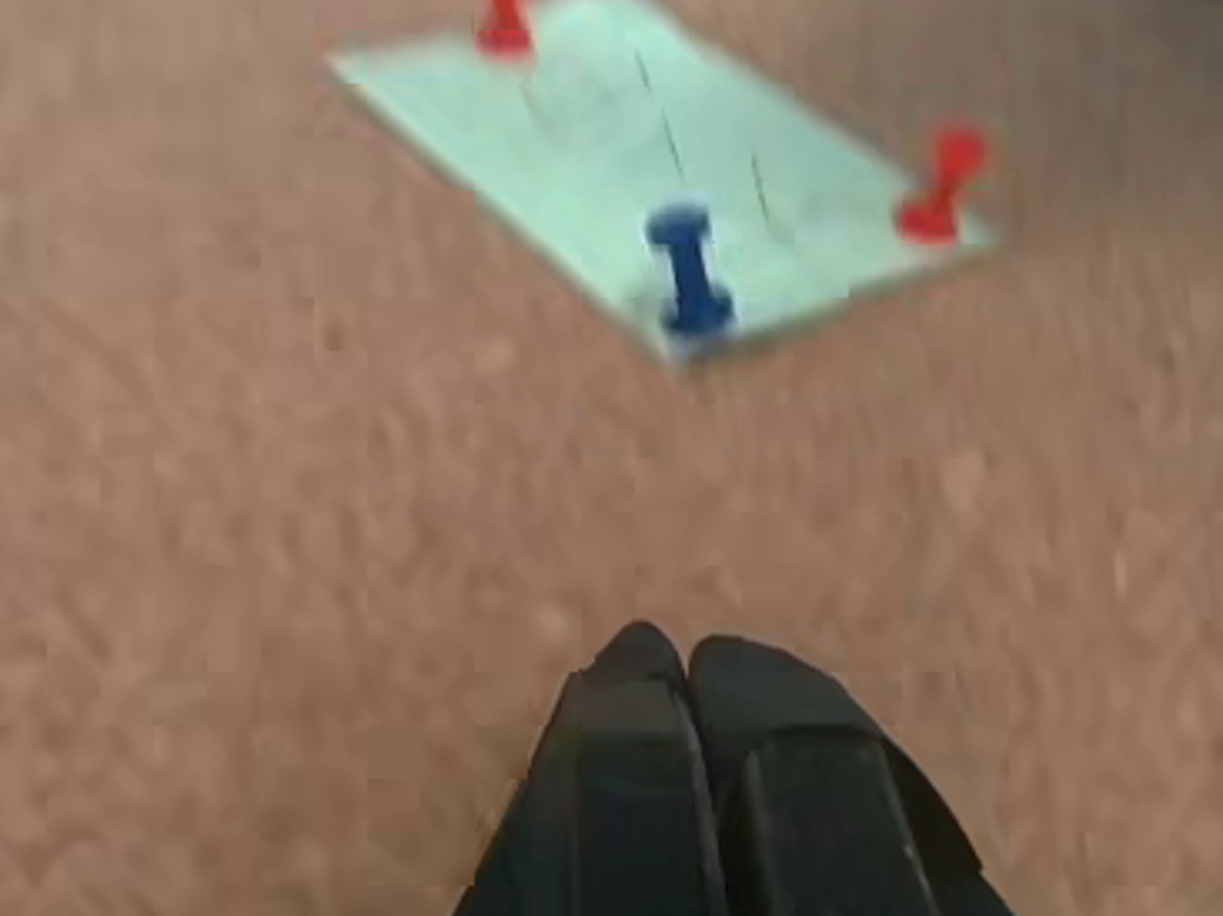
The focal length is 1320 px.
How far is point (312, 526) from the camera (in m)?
0.119
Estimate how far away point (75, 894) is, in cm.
9.3
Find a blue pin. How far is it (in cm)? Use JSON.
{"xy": [686, 269], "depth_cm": 13.7}
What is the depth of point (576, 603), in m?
0.115
